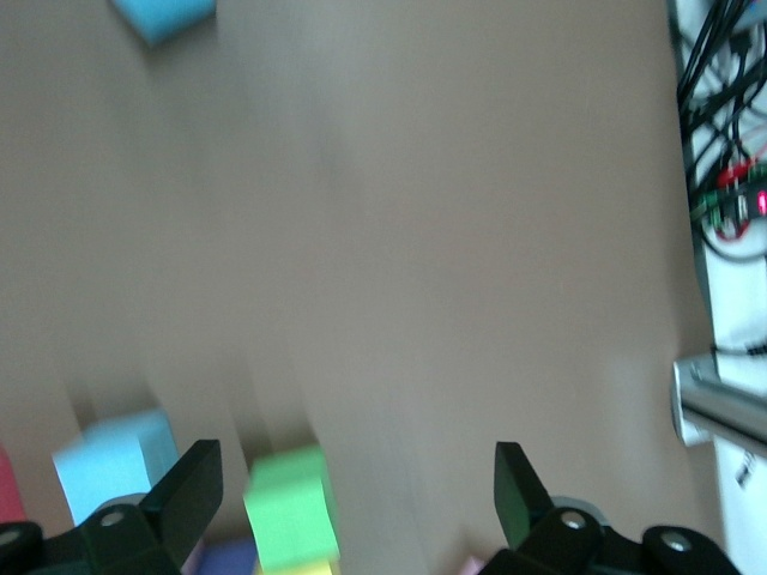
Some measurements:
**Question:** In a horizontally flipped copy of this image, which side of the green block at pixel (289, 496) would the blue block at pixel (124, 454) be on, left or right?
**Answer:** right

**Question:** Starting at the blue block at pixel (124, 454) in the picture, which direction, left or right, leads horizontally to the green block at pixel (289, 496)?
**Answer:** right

